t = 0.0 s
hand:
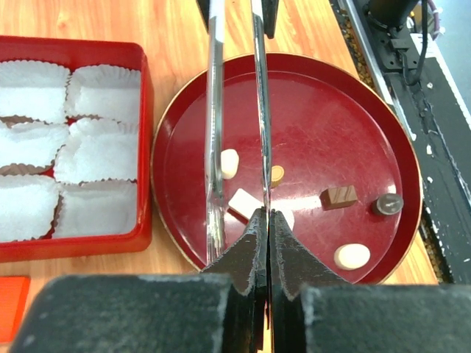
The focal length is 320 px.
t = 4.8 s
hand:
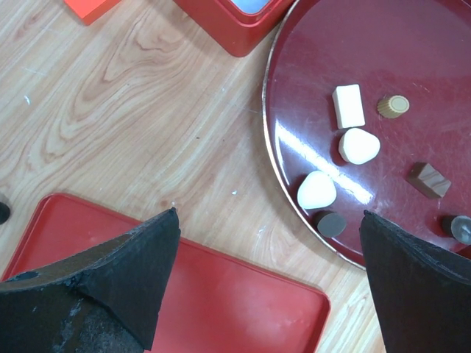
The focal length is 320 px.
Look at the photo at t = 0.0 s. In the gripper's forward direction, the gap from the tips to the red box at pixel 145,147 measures 5 in.
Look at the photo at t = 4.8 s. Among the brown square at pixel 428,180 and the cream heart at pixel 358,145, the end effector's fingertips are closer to the cream heart.
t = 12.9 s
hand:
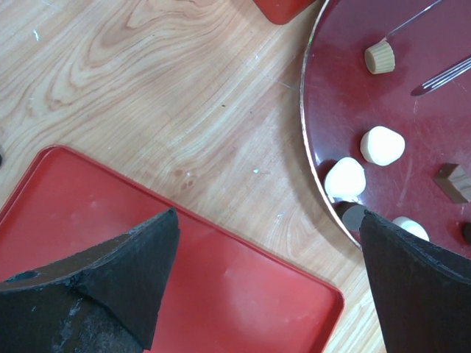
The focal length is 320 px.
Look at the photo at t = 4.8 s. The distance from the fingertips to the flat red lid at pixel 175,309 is 6 in.
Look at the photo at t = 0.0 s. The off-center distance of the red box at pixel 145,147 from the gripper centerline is 5 in left.
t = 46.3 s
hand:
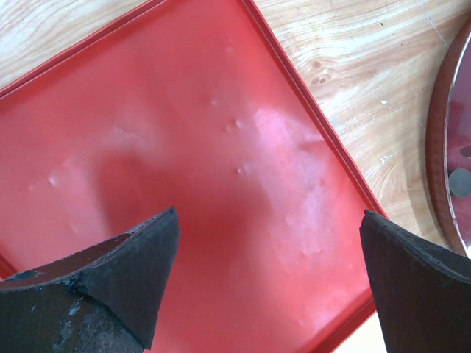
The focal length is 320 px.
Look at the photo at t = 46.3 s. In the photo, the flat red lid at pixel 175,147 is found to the left of the gripper.
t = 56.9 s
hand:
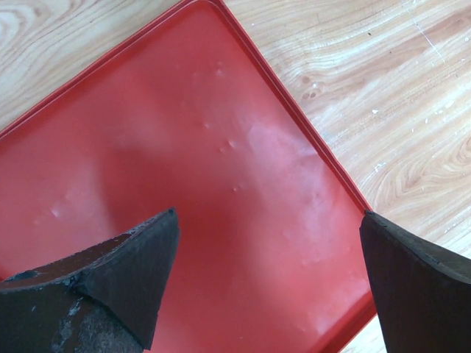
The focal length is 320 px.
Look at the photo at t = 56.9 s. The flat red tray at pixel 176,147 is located 3 in from the end effector's fingertips.
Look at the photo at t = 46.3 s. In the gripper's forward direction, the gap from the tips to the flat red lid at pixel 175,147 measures 2 in.
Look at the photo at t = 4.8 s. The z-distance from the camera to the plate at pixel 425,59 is 12 in.
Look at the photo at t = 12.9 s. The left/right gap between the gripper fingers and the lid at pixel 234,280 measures 1 in left.
